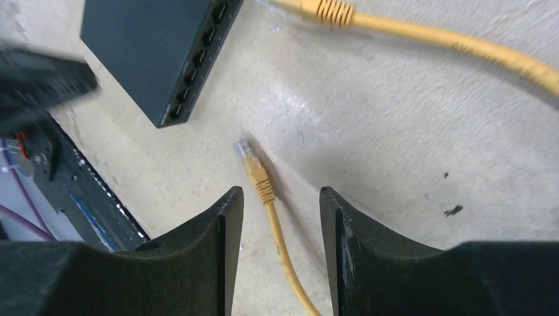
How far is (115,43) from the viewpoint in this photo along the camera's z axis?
0.618ft

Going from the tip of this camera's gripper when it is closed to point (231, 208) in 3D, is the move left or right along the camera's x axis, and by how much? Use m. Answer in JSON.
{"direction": "left", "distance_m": 0.018}

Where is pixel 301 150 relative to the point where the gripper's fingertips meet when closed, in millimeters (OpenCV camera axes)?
(12, -33, 18)

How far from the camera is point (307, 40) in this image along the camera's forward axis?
14.7 cm

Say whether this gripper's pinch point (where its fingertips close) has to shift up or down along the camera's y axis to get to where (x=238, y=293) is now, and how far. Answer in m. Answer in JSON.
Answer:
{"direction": "down", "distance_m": 0.083}

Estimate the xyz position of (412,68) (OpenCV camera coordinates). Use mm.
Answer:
(56, -41, 126)

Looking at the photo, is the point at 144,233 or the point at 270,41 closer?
the point at 270,41

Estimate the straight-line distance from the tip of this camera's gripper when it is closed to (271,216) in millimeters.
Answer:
34

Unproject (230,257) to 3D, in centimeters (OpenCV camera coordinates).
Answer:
(-2.0, 3.5, 10.5)

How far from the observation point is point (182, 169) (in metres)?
0.229

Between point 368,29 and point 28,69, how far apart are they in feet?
0.407

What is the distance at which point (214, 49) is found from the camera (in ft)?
0.571

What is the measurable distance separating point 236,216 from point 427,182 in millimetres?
90

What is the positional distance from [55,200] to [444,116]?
17.84 inches

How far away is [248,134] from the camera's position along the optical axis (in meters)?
0.184

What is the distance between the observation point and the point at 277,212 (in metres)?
0.189

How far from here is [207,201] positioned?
0.223 meters

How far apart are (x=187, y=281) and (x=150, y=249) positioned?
0.048 ft

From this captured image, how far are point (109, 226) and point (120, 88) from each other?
16.6cm

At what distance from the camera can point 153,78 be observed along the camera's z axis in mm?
178

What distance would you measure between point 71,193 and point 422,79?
1.296 feet

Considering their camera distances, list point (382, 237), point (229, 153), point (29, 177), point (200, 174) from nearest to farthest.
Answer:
point (382, 237)
point (229, 153)
point (200, 174)
point (29, 177)

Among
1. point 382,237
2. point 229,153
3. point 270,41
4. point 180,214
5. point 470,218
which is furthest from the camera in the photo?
point 180,214

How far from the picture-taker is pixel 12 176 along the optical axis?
1.397 feet

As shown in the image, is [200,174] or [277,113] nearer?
[277,113]

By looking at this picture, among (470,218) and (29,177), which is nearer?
(470,218)

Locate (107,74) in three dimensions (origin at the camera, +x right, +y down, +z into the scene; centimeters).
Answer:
(-15.5, -7.7, 24.7)
